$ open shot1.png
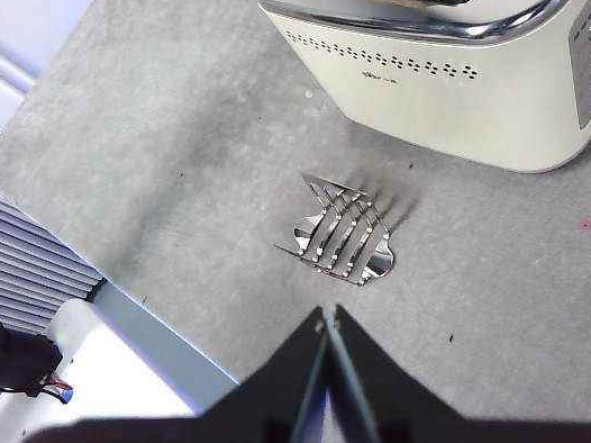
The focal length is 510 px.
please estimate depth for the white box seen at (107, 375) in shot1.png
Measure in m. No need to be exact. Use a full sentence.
The distance from the camera to the white box seen at (107, 375) in shot1.png is 0.58 meters.
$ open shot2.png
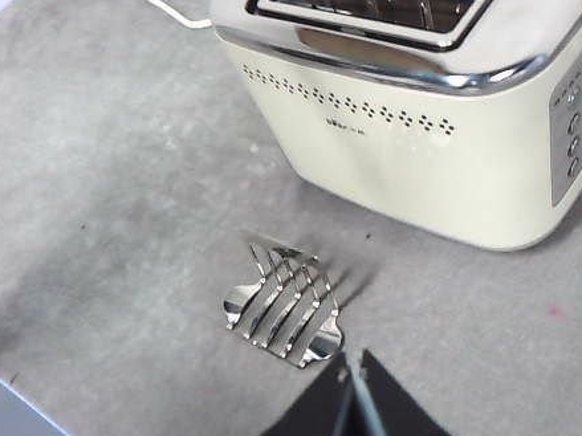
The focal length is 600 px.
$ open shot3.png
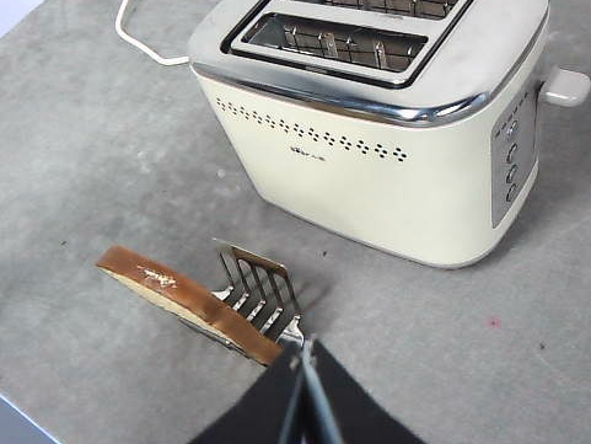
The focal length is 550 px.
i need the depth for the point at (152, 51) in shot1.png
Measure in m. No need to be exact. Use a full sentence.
The point at (152, 51) in shot1.png has a depth from the camera of 0.80 meters.
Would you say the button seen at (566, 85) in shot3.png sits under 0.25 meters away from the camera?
no
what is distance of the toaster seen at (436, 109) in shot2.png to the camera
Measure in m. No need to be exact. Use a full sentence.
The toaster seen at (436, 109) in shot2.png lies at roughly 0.33 meters from the camera.
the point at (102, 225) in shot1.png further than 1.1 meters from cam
no
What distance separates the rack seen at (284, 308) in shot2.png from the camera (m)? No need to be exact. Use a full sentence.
The camera sees the rack seen at (284, 308) in shot2.png at a depth of 0.49 meters.
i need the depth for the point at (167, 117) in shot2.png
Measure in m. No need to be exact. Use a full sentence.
The camera is separated from the point at (167, 117) in shot2.png by 0.69 meters.
